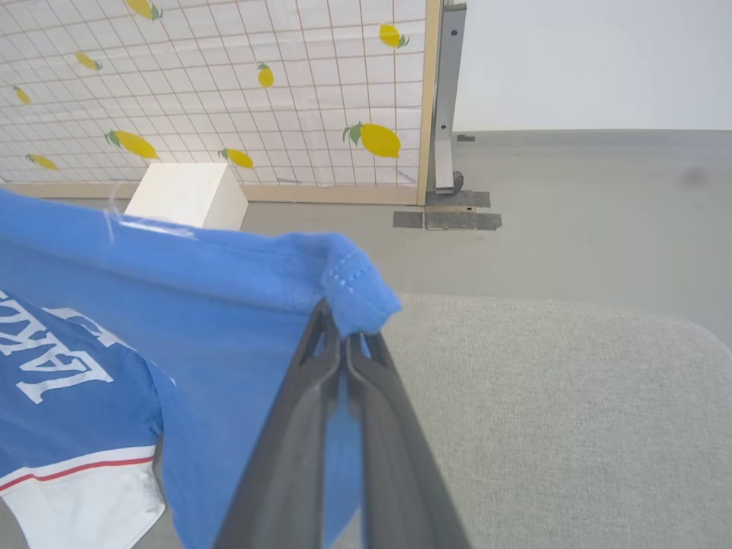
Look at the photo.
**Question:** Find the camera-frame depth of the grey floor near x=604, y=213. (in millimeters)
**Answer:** 902 millimeters

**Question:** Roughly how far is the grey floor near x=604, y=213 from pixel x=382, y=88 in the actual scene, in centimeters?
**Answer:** 58.7 centimeters

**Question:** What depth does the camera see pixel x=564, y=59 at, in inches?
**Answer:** 31.1 inches

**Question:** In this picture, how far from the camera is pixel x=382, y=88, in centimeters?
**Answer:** 68.7 centimeters

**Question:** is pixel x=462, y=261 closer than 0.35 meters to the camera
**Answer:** no

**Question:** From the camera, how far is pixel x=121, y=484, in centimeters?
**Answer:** 32.2 centimeters

